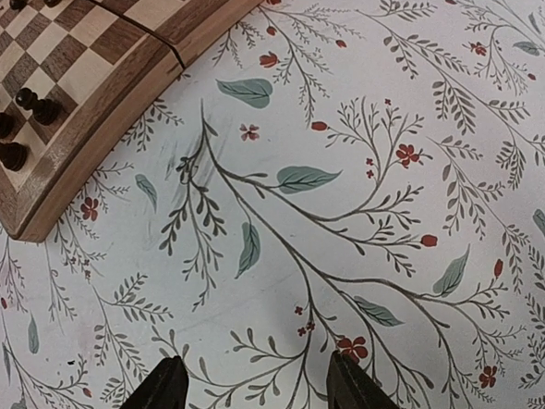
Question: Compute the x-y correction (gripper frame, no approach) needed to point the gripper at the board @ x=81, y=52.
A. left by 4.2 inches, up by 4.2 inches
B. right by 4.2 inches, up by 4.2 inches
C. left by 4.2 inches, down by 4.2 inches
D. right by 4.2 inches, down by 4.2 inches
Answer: A

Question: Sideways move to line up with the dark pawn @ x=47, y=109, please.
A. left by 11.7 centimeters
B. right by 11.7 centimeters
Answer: A

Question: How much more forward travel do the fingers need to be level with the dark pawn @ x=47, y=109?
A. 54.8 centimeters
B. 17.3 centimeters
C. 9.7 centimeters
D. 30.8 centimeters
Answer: C

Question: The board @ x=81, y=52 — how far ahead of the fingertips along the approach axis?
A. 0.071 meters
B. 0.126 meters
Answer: B

